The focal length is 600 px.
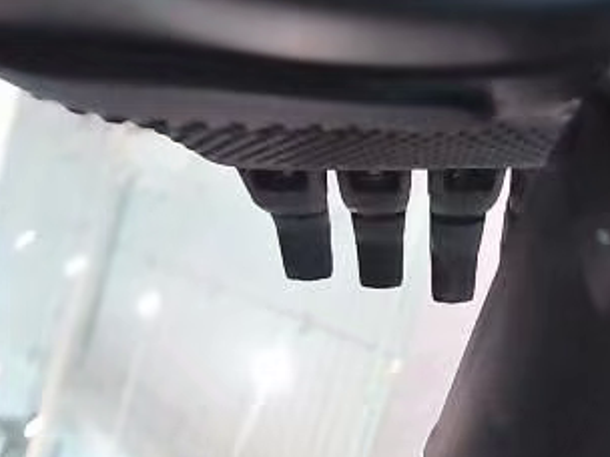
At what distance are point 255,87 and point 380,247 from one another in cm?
11.7

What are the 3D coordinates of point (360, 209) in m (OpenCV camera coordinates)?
(0.015, -0.005, 0.162)

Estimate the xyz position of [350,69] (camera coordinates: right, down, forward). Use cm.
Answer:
(0.4, -1.3, 5.2)

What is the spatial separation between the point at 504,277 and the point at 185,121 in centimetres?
3.5

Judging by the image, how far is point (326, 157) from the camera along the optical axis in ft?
0.316

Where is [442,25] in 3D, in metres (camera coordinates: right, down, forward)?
(0.010, -0.015, 0.047)

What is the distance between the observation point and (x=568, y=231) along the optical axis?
5.1cm

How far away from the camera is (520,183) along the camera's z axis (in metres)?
0.100

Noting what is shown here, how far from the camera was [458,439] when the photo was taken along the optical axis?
6.3 centimetres

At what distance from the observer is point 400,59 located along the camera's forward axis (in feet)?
0.164

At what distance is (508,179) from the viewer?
0.132m

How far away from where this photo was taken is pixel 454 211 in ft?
0.483

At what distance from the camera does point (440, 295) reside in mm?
168

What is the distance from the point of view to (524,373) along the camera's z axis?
5.5cm
